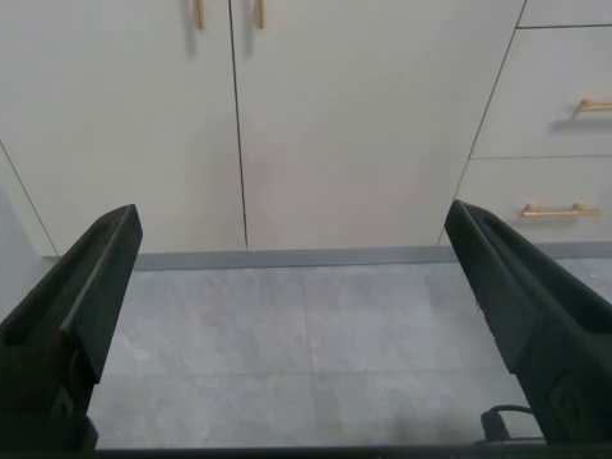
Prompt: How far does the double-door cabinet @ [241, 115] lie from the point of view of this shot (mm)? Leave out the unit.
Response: 689

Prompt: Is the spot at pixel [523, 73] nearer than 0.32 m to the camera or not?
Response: nope

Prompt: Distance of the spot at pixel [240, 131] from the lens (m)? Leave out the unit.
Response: 0.712

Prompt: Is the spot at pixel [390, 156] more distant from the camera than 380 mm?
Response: yep

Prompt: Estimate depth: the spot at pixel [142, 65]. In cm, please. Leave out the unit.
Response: 61.2

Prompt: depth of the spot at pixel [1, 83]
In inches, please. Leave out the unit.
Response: 23.9

